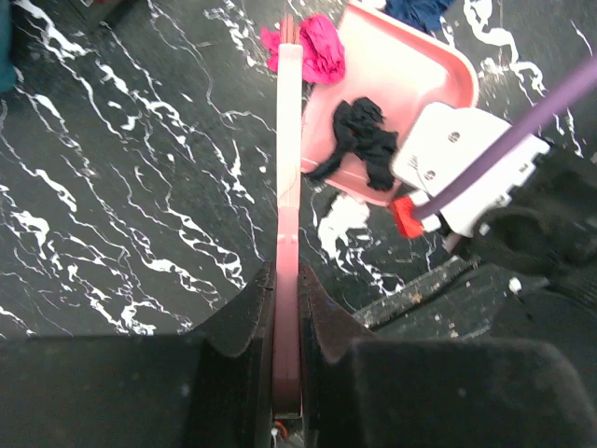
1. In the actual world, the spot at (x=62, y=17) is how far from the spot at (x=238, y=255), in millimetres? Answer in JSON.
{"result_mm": 267}
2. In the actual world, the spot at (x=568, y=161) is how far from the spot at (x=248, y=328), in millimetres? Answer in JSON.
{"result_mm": 206}
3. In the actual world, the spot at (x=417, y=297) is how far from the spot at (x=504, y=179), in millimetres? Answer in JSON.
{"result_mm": 246}
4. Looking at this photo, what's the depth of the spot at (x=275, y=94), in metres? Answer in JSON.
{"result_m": 0.332}
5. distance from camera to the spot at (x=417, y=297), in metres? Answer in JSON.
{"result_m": 0.414}
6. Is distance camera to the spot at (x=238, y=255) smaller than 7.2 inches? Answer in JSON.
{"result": false}
